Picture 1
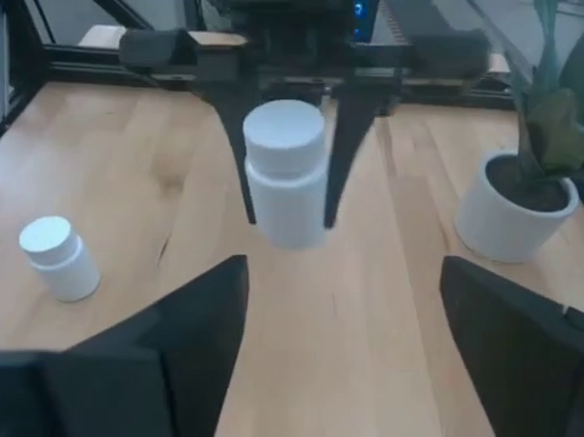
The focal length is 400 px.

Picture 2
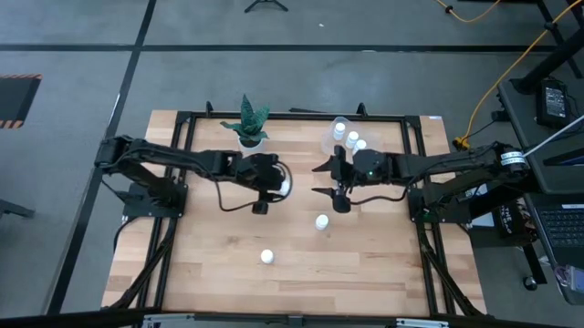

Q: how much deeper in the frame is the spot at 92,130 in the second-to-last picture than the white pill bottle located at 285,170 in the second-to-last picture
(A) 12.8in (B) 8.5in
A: A
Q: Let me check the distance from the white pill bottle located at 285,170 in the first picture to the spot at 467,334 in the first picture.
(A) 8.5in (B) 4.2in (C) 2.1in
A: B
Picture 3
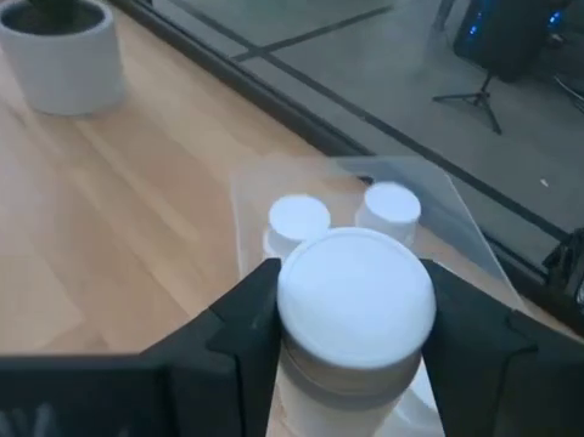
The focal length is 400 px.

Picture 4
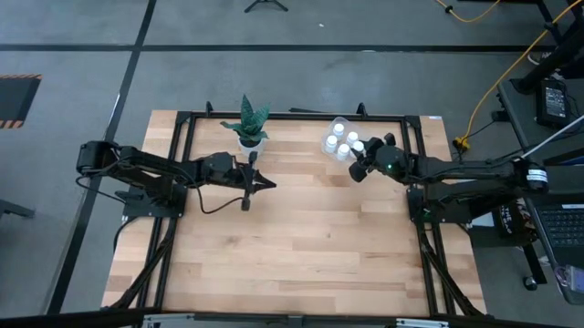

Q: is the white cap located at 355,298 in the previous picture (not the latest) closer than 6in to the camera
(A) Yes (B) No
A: A
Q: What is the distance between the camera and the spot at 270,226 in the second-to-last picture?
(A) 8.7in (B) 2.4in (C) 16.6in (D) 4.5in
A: A
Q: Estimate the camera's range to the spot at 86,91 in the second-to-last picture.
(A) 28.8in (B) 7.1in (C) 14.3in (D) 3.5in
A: C
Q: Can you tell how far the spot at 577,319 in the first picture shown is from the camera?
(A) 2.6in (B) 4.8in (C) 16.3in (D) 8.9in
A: A
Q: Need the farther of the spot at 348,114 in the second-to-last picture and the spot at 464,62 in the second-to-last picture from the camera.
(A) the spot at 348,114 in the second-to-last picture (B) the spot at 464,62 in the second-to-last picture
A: B
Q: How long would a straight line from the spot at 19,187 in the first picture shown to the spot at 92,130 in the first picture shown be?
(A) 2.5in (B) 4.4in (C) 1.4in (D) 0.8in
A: B
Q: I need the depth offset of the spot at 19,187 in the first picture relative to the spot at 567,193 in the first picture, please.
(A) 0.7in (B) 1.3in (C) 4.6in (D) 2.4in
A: D
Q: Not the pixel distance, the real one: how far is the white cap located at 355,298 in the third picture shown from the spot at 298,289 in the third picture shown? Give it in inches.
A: 0.5in
